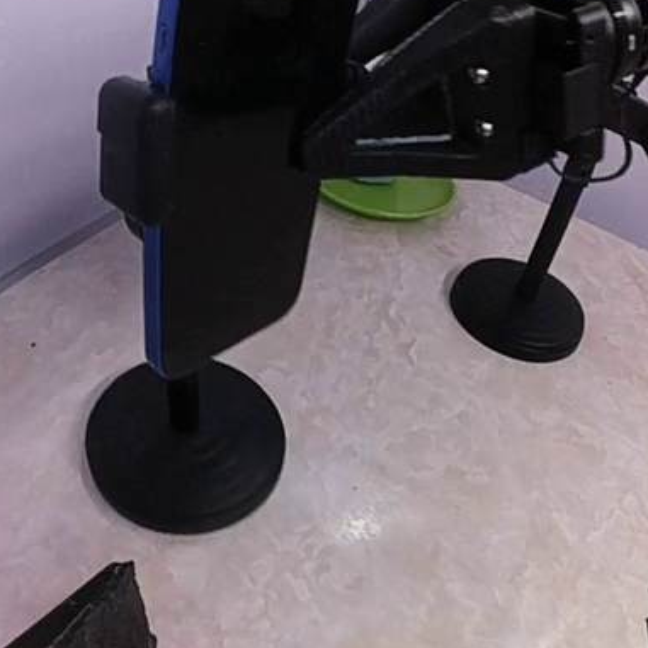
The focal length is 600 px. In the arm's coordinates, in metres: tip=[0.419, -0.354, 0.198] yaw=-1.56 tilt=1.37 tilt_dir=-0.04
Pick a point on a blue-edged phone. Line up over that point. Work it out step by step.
Blue-edged phone: pixel (228, 148)
Going straight down, the gripper lands: below the image
Gap right in the image ≈ -0.051 m
Gap up in the image ≈ 0.108 m
Image right, in the arm's axes = (cos(yaw), sin(yaw)) = (cos(-1.56), sin(-1.56)) = (0.011, -1.000)
Image up, in the arm's axes = (-sin(yaw), cos(yaw)) = (1.000, 0.011)
Move = gap right × image right + gap up × image up = -0.051 × (0.011, -1.000) + 0.108 × (1.000, 0.011) = (0.107, 0.052) m
Goal = tip + move = (0.419, -0.354) + (0.107, 0.052) = (0.526, -0.302) m
Length of the move = √(0.107² + 0.052²) = 0.119 m
Lined up already (within 0.02 m)? 0.119 ≥ 0.02, so no
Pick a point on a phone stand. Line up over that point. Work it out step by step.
Phone stand: pixel (186, 446)
Going straight down, the gripper lands: below the image
Gap right in the image ≈ -0.078 m
Gap up in the image ≈ 0.148 m
Image right, in the arm's axes = (cos(yaw), sin(yaw)) = (cos(-1.56), sin(-1.56)) = (0.011, -1.000)
Image up, in the arm's axes = (-sin(yaw), cos(yaw)) = (1.000, 0.011)
Move = gap right × image right + gap up × image up = -0.078 × (0.011, -1.000) + 0.148 × (1.000, 0.011) = (0.147, 0.080) m
Goal = tip + move = (0.419, -0.354) + (0.147, 0.080) = (0.566, -0.274) m
Length of the move = √(0.147² + 0.080²) = 0.167 m
Lined up already (within 0.02 m)? 0.167 ≥ 0.02, so no
